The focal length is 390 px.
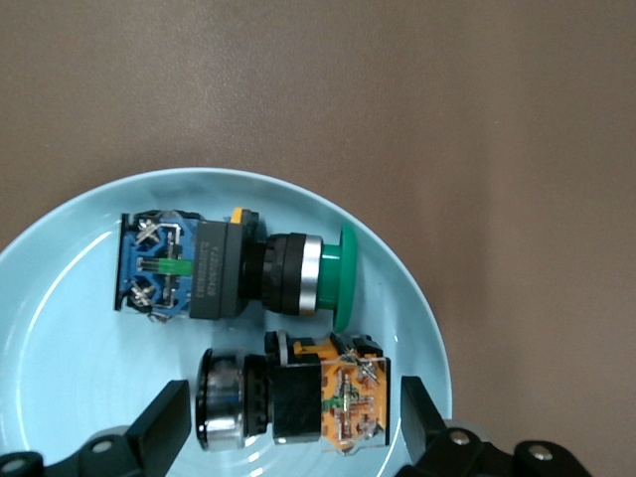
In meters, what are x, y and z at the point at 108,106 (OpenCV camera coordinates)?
(-0.084, -0.054, 0.151)

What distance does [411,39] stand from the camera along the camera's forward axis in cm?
15.7

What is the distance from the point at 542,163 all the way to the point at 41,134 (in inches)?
8.09

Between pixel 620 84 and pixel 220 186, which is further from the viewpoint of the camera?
pixel 620 84

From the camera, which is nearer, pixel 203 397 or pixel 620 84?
pixel 203 397

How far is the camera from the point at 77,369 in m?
0.153

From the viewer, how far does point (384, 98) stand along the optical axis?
158mm

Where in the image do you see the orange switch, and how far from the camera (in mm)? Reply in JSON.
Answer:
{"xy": [298, 398], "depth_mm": 131}

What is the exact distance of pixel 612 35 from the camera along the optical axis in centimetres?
16.2

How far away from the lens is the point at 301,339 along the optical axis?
155 mm

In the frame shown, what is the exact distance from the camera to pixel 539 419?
0.173 metres

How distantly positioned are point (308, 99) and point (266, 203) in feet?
0.154

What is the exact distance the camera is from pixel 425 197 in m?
0.162

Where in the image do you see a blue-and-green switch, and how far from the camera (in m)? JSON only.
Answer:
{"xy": [234, 271], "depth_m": 0.126}

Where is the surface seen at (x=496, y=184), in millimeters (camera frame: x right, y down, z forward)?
(75, -25, 163)

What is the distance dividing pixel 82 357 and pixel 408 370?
0.434ft

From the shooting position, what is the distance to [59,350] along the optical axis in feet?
0.498

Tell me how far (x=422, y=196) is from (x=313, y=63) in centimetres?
7.0

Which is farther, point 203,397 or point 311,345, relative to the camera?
point 311,345
